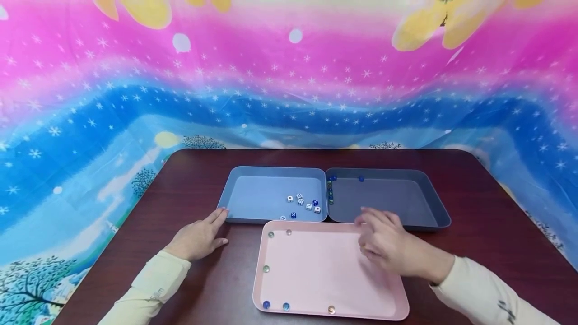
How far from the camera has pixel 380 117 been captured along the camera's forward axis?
22.82 inches

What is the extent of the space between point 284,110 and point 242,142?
0.211 m

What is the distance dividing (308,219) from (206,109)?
0.417 meters

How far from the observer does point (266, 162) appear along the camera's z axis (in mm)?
771

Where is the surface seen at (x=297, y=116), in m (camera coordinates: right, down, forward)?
(0.034, -0.141, 0.581)

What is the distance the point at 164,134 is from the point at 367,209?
2.211 ft

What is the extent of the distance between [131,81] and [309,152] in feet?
1.875

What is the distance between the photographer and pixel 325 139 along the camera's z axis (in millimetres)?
677

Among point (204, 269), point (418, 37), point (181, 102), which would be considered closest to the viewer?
point (418, 37)

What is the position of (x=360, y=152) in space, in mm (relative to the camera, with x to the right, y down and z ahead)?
(272, -40, 766)

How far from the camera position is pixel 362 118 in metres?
0.573

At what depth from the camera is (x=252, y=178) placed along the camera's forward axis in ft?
1.949

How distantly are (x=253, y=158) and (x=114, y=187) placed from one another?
1.324ft

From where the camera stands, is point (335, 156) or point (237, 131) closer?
point (237, 131)

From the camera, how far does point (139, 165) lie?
1.953 feet

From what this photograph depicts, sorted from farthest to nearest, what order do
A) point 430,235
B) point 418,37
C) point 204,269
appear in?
point 430,235 → point 204,269 → point 418,37

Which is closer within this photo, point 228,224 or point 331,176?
point 228,224

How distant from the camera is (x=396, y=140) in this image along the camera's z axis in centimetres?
69.8

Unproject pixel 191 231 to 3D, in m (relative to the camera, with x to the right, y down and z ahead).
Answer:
(-0.182, 0.149, 0.411)

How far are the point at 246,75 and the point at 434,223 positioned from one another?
23.71 inches

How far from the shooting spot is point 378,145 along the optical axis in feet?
2.346

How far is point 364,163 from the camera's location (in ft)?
2.566

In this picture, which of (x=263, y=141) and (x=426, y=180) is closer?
(x=426, y=180)
